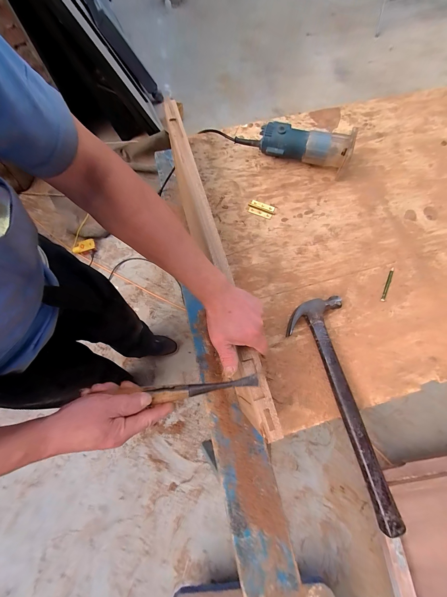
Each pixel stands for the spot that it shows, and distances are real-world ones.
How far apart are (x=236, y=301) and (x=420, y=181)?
0.651 meters

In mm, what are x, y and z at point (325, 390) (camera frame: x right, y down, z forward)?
(203, 183, 480)

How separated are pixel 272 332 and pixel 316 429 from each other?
844 millimetres

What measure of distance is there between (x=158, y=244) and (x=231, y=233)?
0.956 feet

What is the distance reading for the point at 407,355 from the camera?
1.643ft

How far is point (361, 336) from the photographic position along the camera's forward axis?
51.2 centimetres

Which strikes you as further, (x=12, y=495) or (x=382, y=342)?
(x=12, y=495)

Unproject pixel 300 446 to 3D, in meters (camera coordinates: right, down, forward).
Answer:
(0.347, 0.664, 1.083)

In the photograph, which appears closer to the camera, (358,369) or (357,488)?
(358,369)

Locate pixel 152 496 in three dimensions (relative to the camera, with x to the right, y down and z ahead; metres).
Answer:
(-0.298, 0.831, 1.014)

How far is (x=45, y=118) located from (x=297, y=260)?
1.601ft

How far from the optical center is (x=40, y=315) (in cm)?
35.9

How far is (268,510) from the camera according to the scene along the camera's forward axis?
2.004 feet

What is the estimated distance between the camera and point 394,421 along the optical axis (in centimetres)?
115.3

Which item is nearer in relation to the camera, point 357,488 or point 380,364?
point 380,364

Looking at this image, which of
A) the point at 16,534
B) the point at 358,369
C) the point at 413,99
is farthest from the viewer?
the point at 16,534

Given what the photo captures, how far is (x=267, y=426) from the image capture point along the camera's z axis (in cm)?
35.9

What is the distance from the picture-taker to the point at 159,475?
1.040 metres

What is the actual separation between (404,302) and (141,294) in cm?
112.4

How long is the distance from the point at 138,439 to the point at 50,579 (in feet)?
1.792

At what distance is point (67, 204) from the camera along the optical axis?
51.64 inches

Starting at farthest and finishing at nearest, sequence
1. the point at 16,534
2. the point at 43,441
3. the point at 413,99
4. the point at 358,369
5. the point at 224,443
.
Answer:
1. the point at 16,534
2. the point at 413,99
3. the point at 224,443
4. the point at 358,369
5. the point at 43,441

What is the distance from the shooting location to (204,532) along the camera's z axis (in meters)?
0.971
